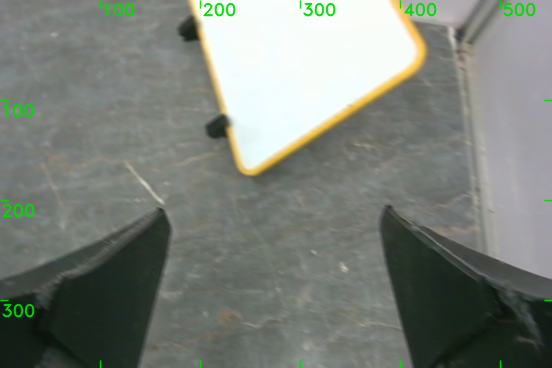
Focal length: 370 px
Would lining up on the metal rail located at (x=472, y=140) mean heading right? yes
